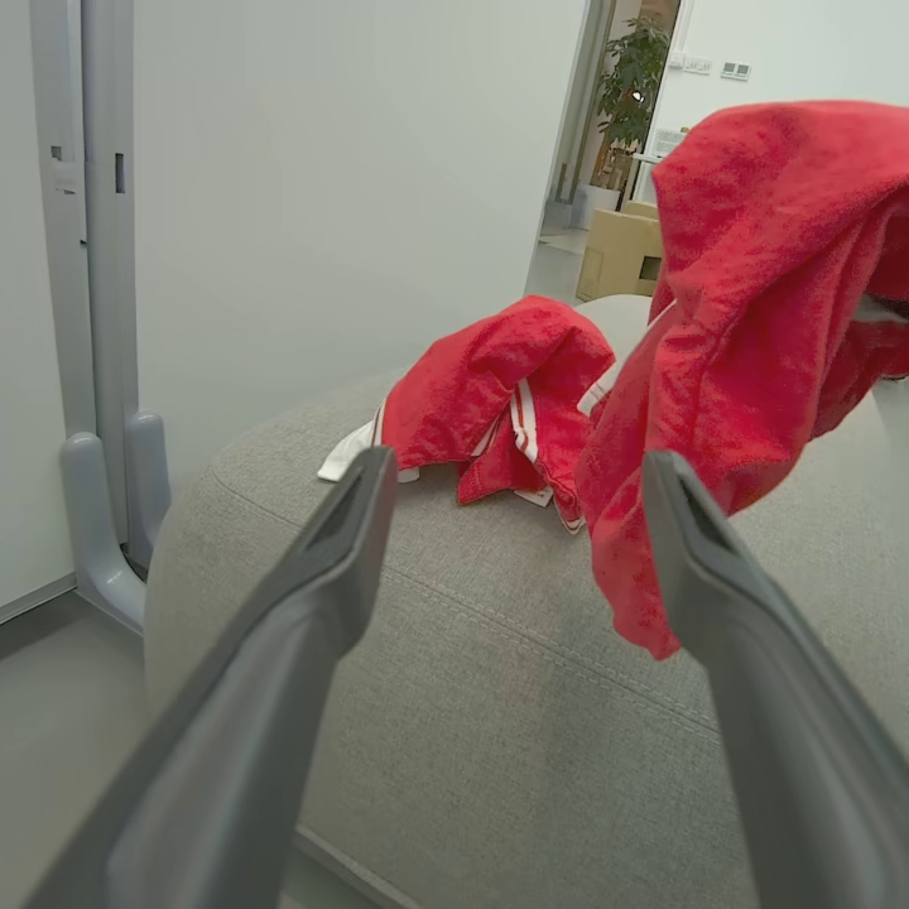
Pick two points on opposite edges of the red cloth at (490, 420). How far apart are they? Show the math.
Physical size ≈ 12.6 cm
Edge pixels: (472, 500), (519, 302)
Size in pixels = sqrt((519 - 472)^2 + (500 - 302)^2) = 204 px
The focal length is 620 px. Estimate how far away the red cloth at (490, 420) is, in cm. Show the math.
Depth = focal length * physical size / size in pixels = 620 * 12.6 / 204 = 38.3 cm
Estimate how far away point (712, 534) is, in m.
0.086
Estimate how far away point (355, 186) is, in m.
0.825
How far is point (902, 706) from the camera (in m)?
0.312
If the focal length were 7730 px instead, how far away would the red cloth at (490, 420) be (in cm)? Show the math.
Depth = focal length * physical size / size in pixels = 7730 * 12.6 / 204 = 477.4 cm
